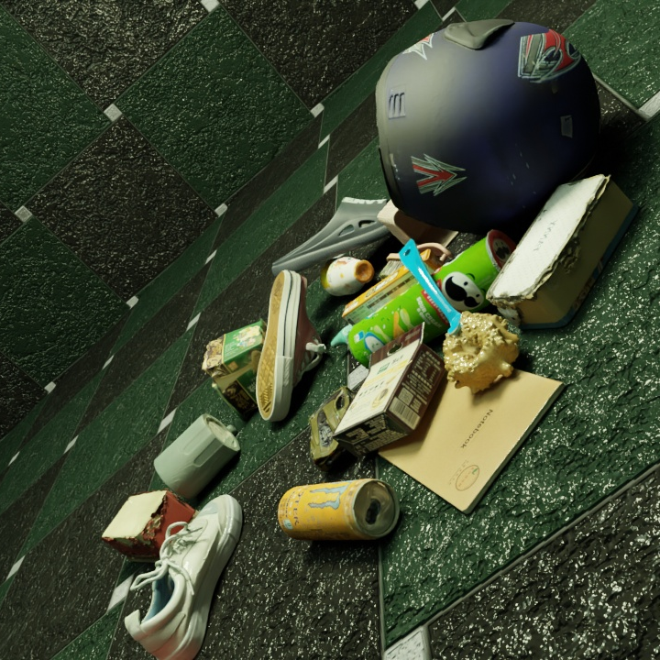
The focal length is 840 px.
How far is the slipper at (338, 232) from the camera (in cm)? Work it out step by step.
Edge pixels: (271, 270), (384, 224)
Actual span parallel to the image plane ≈ 19.7 cm
Span in the image = √((384 - 271)² + (270 - 224)²) = 122 px
Depth = focal length · actual span / span in the image = 840 · 19.7 / 122 = 135.6 cm
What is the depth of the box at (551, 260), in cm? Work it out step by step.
Edge pixels: (609, 176), (515, 323)
Actual span parallel to the image plane ≈ 18.1 cm
Span in the image = √((609 - 515)² + (323 - 176)²) = 174 px
Depth = focal length · actual span / span in the image = 840 · 18.1 / 174 = 87.4 cm
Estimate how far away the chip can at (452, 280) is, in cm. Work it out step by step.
Edge pixels: (353, 356), (514, 248)
Actual span parallel to the image plane ≈ 23.1 cm
Span in the image = √((514 - 353)² + (356 - 248)²) = 194 px
Depth = focal length · actual span / span in the image = 840 · 23.1 / 194 = 100.0 cm
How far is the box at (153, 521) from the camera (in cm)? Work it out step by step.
Edge pixels: (172, 493), (122, 554)
Actual span parallel to the image plane ≈ 11.7 cm
Span in the image = √((172 - 122)² + (554 - 493)²) = 79 px
Depth = focal length · actual span / span in the image = 840 · 11.7 / 79 = 124.4 cm
